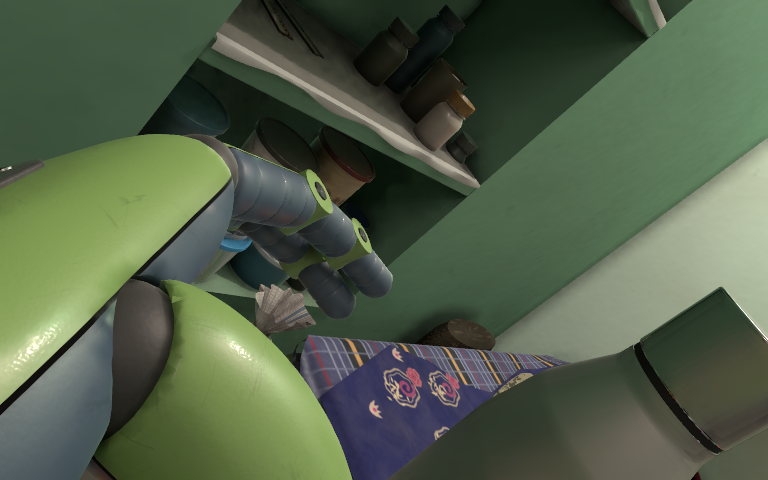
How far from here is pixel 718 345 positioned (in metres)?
0.187

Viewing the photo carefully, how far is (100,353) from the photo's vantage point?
0.069m

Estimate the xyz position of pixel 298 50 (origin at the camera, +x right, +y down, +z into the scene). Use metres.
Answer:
(-0.112, -0.248, 0.774)

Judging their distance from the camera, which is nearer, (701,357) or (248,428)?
(248,428)

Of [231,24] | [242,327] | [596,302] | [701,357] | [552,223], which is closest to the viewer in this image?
[242,327]

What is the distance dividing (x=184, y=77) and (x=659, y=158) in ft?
3.312

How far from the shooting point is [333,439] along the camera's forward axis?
0.095 meters

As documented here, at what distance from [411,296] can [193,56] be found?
2.629ft

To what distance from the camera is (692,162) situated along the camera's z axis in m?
1.387

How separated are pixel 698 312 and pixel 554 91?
864 mm

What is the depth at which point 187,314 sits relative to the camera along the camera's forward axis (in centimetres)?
8.0

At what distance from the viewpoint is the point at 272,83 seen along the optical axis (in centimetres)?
67.2

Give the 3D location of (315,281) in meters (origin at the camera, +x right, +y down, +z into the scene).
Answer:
(-0.026, 0.015, 0.220)

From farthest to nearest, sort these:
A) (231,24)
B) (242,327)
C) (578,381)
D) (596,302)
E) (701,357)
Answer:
1. (596,302)
2. (231,24)
3. (578,381)
4. (701,357)
5. (242,327)

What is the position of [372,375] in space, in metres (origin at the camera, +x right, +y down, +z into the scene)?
(-0.018, 0.214, 0.934)

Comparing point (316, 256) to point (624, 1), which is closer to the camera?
point (316, 256)

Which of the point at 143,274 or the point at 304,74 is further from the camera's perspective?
the point at 304,74

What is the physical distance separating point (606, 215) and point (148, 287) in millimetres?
1448

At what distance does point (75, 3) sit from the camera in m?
0.511

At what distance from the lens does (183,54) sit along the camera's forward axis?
0.594 m

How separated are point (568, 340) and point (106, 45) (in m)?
1.440

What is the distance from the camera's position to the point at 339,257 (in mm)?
207

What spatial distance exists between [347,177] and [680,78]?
24.98 inches
